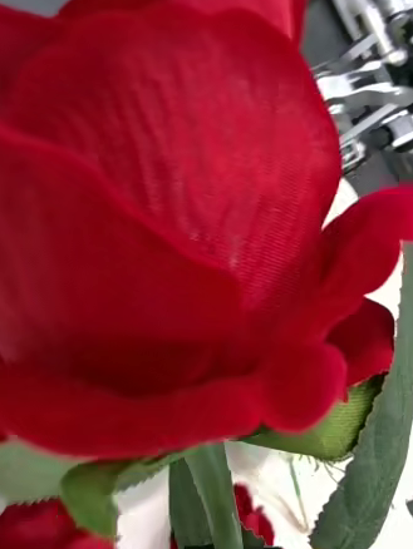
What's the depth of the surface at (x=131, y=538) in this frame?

343 millimetres from the camera.

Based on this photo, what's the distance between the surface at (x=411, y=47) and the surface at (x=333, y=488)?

Around 2131 millimetres, point to point.

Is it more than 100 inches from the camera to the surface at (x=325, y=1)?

yes

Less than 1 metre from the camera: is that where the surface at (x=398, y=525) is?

yes

